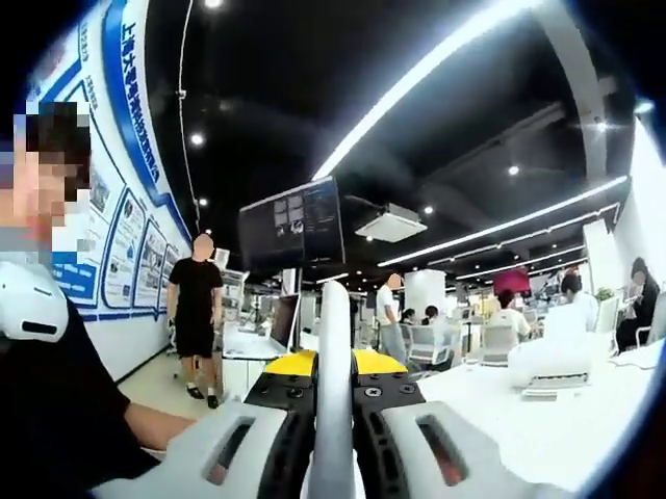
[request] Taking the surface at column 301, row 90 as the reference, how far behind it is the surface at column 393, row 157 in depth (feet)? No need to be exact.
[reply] 3 feet.
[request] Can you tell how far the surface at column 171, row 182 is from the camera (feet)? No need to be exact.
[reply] 8 feet.
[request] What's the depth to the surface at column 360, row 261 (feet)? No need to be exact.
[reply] 19 feet.
